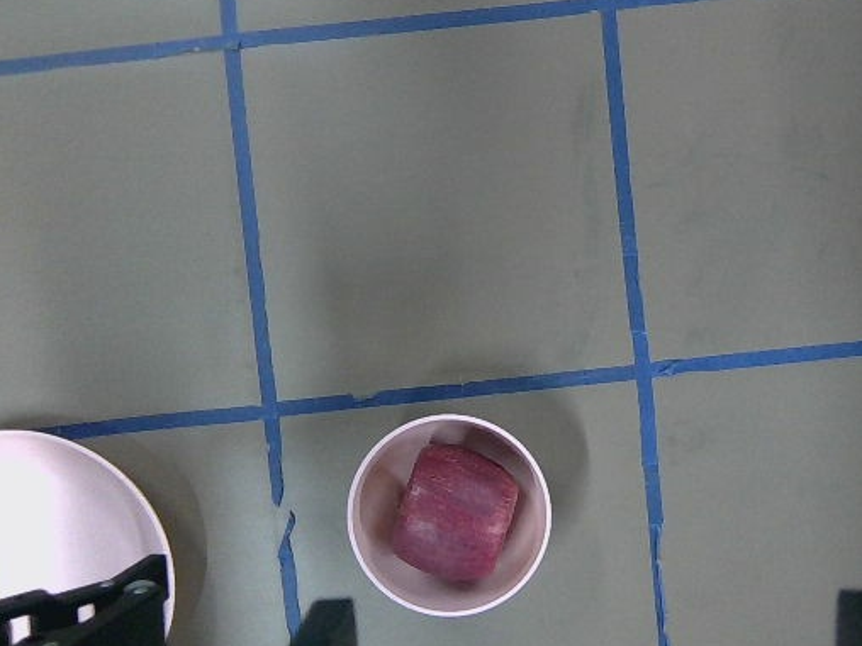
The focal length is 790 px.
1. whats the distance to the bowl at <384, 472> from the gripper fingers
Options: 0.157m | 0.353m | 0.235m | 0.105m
0.353m
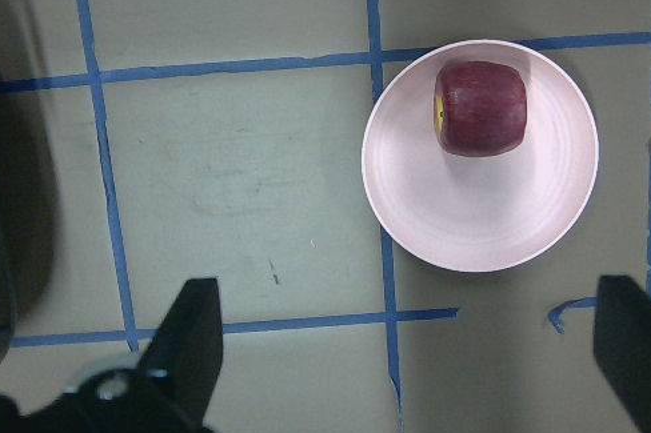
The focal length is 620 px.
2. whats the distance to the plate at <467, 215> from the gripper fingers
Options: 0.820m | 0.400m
0.400m
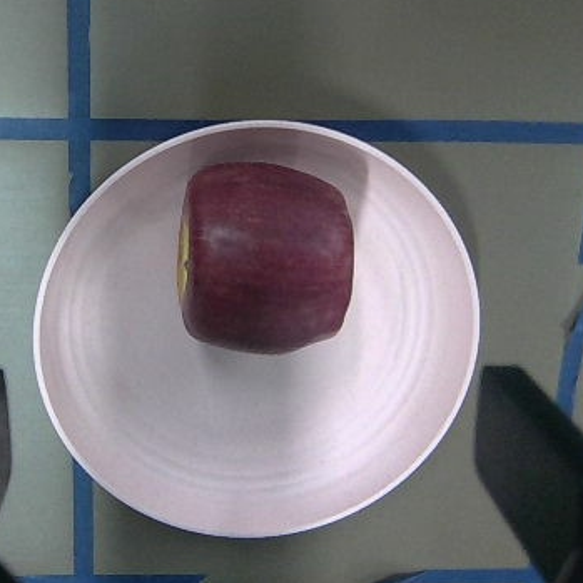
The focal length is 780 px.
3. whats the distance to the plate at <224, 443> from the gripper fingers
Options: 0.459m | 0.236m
0.236m
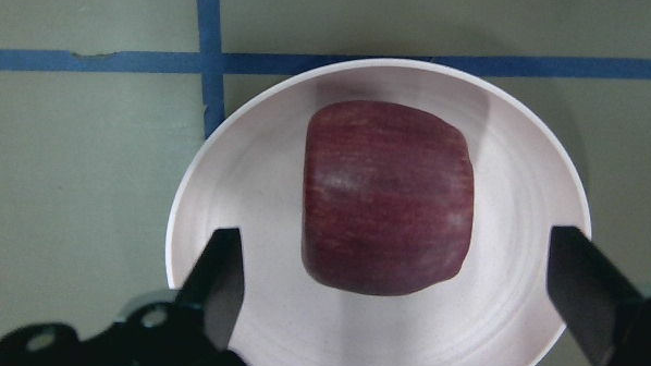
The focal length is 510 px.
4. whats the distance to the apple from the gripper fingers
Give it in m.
0.020m.
